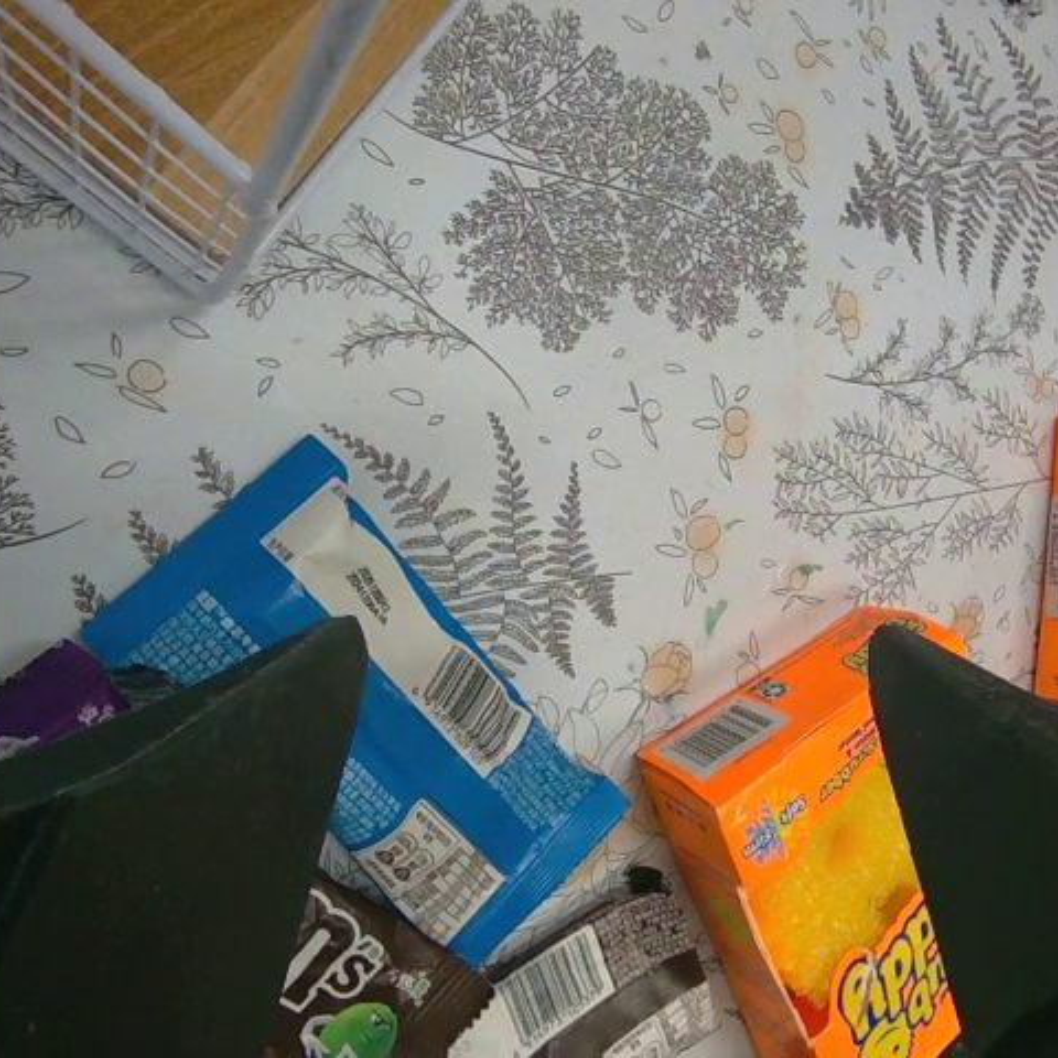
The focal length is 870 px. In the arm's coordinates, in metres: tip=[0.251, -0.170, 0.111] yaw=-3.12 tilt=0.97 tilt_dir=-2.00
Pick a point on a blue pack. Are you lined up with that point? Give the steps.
Blue pack: at (466, 810)
Spot straight below the gripper: (442, 596)
Error right in the picture ≈ 0.004 m
Error up in the picture ≈ -0.054 m
Picture right, in the arm's axes = (cos(yaw), sin(yaw)) = (cos(-3.12), sin(-3.12)) = (-1.000, -0.022)
Picture up, in the arm's axes = (-sin(yaw), cos(yaw)) = (0.022, -1.000)
Move = error right · picture right + error up · picture up = 0.004 · (-1.000, -0.022) + (-0.054) · (0.022, -1.000) = (-0.005, 0.054) m
Target = tip + move = (0.251, -0.170) + (-0.005, 0.054) = (0.246, -0.116) m
Distance to move = √((-0.005)² + 0.054²) = 0.054 m
Lined up (within 0.02 m)? 0.054 ≥ 0.02, so no
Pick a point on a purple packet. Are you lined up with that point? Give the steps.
Purple packet: at (62, 693)
Spot straight below the gripper: (442, 596)
Error right in the picture ≈ -0.082 m
Error up in the picture ≈ -0.015 m
Picture right, in the arm's axes = (cos(yaw), sin(yaw)) = (cos(-3.12), sin(-3.12)) = (-1.000, -0.022)
Picture up, in the arm's axes = (-sin(yaw), cos(yaw)) = (0.022, -1.000)
Move = error right · picture right + error up · picture up = -0.082 · (-1.000, -0.022) + (-0.015) · (0.022, -1.000) = (0.082, 0.017) m
Target = tip + move = (0.251, -0.170) + (0.082, 0.017) = (0.333, -0.153) m
Distance to move = √(0.082² + 0.017²) = 0.084 m
Lined up (within 0.02 m)? 0.084 ≥ 0.02, so no
